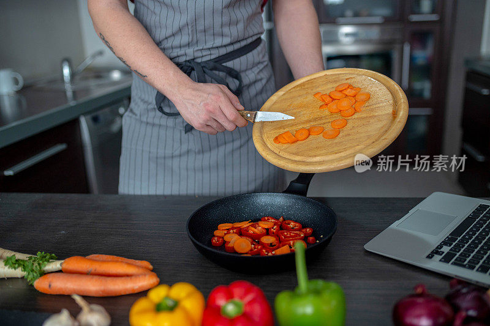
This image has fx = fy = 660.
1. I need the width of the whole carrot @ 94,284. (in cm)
3.1
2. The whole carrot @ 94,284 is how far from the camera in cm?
97.2
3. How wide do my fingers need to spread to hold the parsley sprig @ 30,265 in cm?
4.2
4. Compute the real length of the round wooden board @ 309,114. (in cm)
28.9
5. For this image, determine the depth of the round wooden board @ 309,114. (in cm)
127.1
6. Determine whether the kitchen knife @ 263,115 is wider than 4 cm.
No
